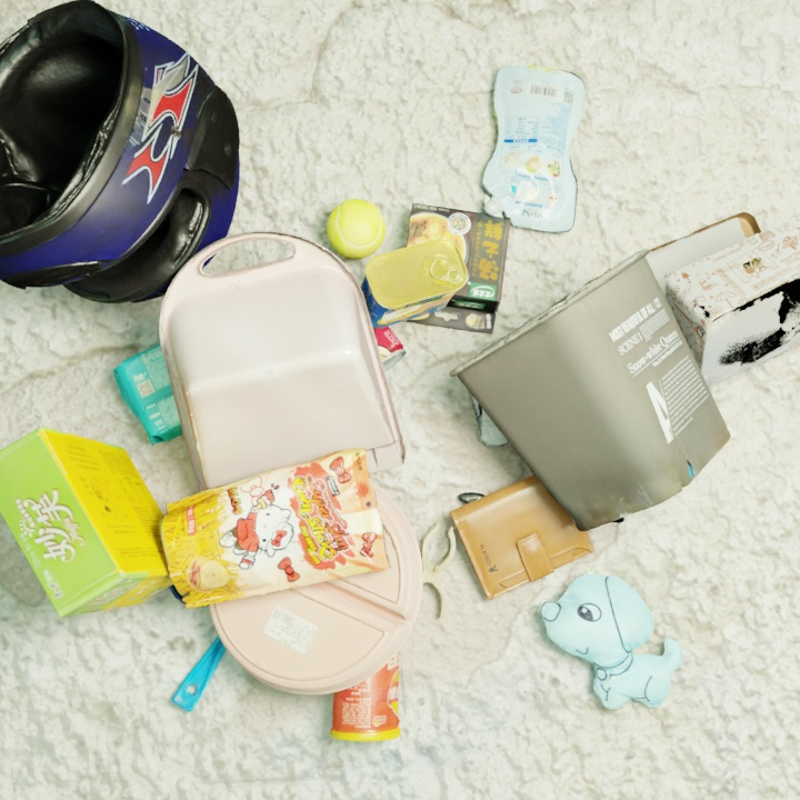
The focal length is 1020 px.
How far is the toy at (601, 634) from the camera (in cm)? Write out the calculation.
Edge pixels: (568, 585), (663, 703)
Real size: about 16.3 cm
Size in the image = sqrt((663 - 568)^2 + (703 - 585)^2) = 151 px
Depth = focal length * real size / size in the image = 1020 * 16.3 / 151 = 110.1 cm
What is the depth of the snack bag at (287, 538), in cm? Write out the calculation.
Edge pixels: (164, 551), (378, 507)
Real size: about 21.5 cm
Size in the image = sqrt((378 - 164)^2 + (551 - 507)^2) = 218 px
Depth = focal length * real size / size in the image = 1020 * 21.5 / 218 = 100.6 cm
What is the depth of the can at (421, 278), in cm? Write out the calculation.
Edge pixels: (365, 296), (466, 268)
Real size: about 10.9 cm
Size in the image = sqrt((466 - 365)^2 + (296 - 268)^2) = 105 px
Depth = focal length * real size / size in the image = 1020 * 10.9 / 105 = 105.9 cm
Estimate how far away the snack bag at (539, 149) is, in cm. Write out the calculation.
Edge pixels: (538, 67), (523, 228)
Real size: about 18.8 cm
Size in the image = sqrt((538 - 523)^2 + (228 - 67)^2) = 162 px
Depth = focal length * real size / size in the image = 1020 * 18.8 / 162 = 118.4 cm
